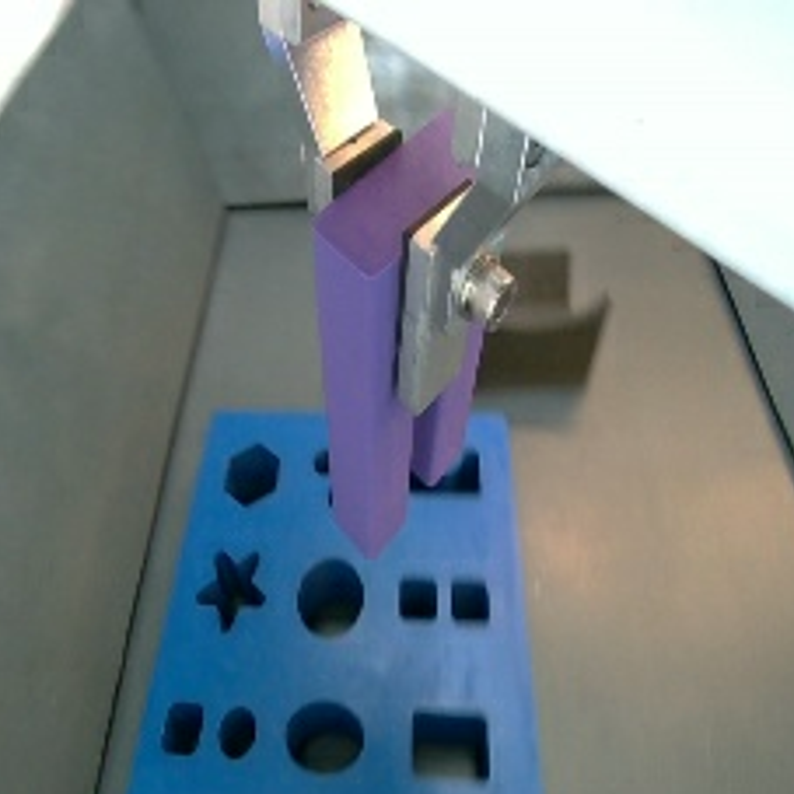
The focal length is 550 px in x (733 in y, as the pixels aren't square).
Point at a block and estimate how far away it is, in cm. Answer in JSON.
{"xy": [313, 697], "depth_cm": 32.3}
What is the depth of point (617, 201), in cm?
60.9
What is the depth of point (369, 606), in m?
0.348
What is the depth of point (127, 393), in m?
0.461
